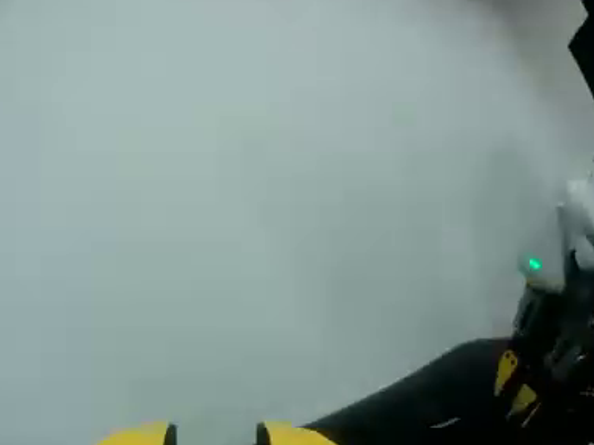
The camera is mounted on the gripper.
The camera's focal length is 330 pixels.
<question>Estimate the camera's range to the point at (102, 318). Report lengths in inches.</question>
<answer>About 15.3 inches.</answer>
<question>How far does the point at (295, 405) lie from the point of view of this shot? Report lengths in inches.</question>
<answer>About 18.4 inches.</answer>
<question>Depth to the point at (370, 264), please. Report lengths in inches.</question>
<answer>About 23.1 inches.</answer>
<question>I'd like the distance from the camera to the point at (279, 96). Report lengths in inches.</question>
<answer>About 23.7 inches.</answer>
